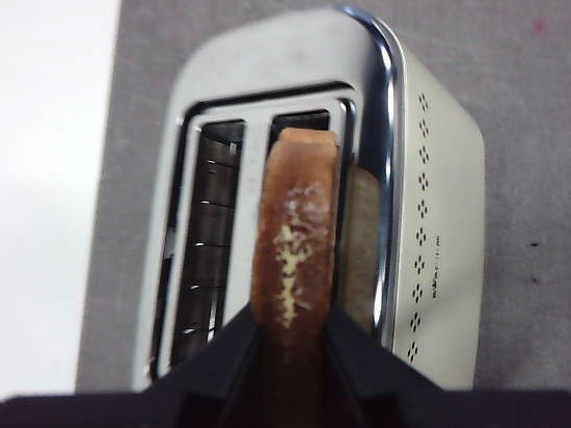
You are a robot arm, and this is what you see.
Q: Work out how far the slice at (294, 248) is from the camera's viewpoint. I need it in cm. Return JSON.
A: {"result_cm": 10.1}
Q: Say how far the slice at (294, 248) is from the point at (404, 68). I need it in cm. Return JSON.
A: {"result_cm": 15.4}
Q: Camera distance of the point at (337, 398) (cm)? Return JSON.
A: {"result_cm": 9.2}
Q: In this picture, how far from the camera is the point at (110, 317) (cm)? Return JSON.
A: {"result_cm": 60.5}
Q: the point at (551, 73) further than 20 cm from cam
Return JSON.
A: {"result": true}
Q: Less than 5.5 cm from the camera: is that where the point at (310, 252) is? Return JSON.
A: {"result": false}
